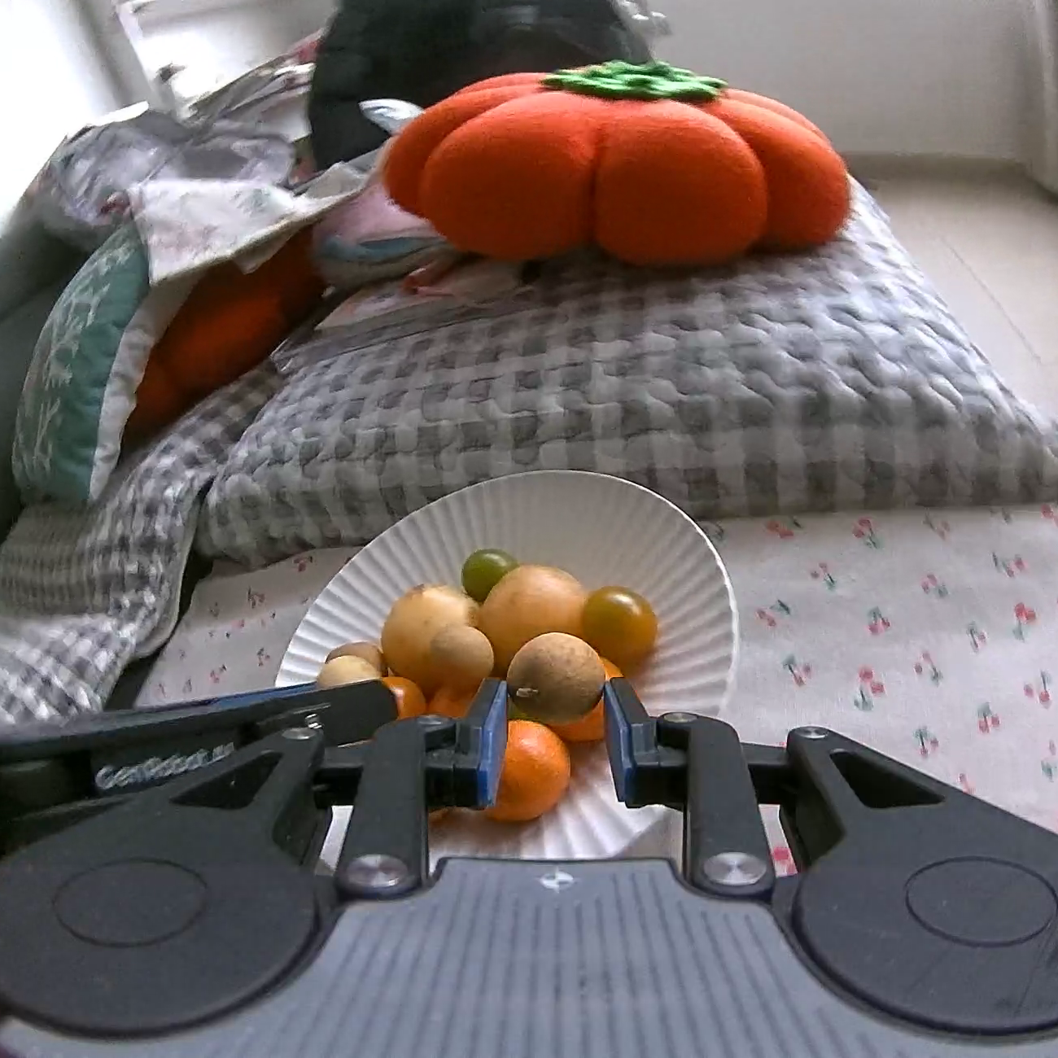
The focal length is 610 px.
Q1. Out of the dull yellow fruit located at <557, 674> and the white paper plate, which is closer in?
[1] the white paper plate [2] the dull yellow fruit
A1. [2]

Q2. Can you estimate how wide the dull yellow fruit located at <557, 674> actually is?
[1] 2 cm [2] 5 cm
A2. [1]

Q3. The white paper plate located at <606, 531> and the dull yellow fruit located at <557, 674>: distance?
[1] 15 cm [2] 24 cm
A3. [1]

